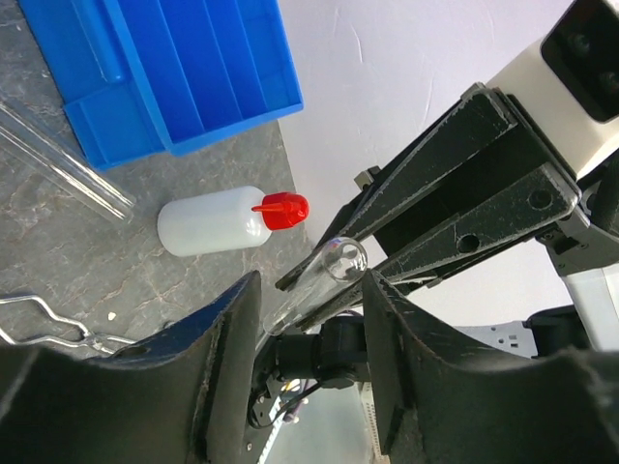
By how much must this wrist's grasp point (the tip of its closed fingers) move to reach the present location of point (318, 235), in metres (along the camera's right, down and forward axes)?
(0.009, -0.014, 0.658)

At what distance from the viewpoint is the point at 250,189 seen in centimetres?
35.8

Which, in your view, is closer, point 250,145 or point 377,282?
point 377,282

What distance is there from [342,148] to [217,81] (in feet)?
1.132

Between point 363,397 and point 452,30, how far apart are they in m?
0.794

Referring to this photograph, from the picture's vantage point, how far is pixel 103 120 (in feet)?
0.942

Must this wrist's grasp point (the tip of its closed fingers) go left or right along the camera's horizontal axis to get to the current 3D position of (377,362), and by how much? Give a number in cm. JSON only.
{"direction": "right", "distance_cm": 2.0}

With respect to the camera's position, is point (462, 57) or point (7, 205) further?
point (462, 57)

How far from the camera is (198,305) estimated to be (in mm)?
416

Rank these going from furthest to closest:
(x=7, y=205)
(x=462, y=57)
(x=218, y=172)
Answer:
(x=462, y=57), (x=218, y=172), (x=7, y=205)

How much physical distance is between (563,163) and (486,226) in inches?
1.70

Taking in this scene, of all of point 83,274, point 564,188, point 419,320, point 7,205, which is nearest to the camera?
point 419,320

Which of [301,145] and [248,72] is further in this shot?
[301,145]

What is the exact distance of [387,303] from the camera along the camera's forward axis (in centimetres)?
10.6

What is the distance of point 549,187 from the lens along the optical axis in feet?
0.486

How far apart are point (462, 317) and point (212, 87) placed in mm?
647

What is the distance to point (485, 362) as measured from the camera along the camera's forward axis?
0.063 meters

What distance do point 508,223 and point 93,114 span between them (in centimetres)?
29.6

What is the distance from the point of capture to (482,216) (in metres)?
0.160

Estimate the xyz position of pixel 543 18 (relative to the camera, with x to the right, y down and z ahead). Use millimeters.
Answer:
(351, -331, 578)

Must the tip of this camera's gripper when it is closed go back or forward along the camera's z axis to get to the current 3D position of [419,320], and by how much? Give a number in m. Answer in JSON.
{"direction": "back", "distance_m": 0.055}

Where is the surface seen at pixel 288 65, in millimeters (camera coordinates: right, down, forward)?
(-39, -246, 552)

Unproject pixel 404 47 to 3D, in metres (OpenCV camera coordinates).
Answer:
(0.152, -0.316, 0.641)

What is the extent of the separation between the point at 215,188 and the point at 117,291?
193 mm

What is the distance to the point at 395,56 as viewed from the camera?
2.130 ft

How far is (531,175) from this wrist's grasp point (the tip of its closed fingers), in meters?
0.097

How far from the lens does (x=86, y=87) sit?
280 millimetres
